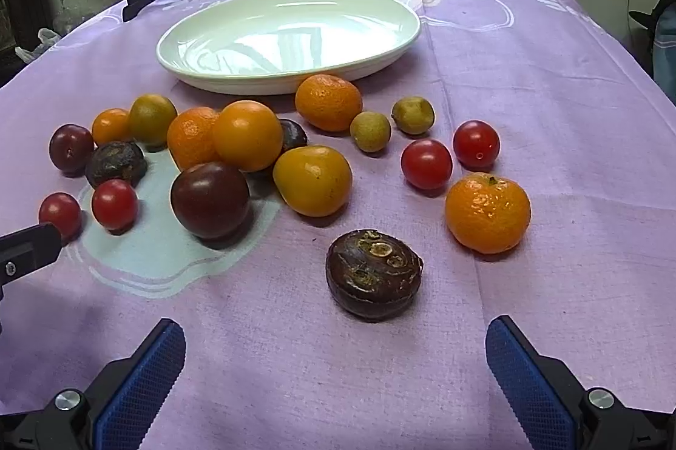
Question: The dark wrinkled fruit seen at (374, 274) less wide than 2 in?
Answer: yes

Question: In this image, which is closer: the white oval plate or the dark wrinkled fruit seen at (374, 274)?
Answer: the dark wrinkled fruit

